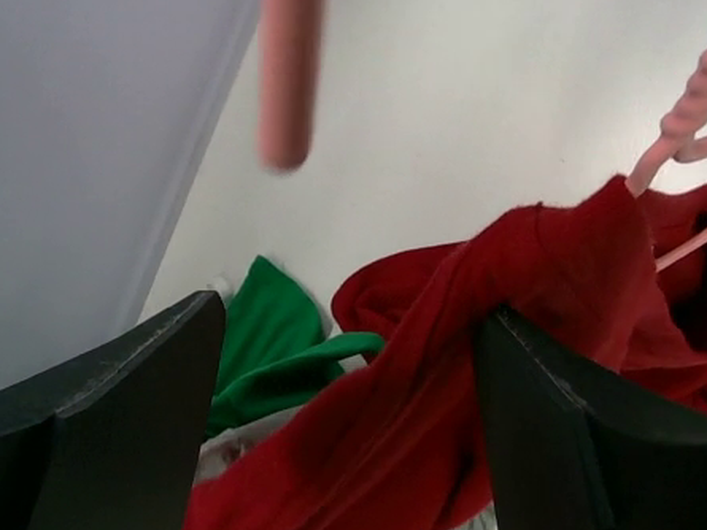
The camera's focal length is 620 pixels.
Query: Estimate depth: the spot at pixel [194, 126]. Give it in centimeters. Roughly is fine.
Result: 76 centimeters
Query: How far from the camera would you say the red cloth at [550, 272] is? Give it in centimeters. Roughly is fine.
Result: 13 centimeters
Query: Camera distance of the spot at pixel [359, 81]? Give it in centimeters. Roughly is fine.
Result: 68 centimeters
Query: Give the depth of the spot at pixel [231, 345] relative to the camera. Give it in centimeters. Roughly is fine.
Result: 66 centimeters
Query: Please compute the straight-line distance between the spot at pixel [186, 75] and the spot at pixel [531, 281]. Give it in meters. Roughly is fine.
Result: 0.69 meters
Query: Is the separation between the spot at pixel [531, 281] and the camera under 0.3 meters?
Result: yes
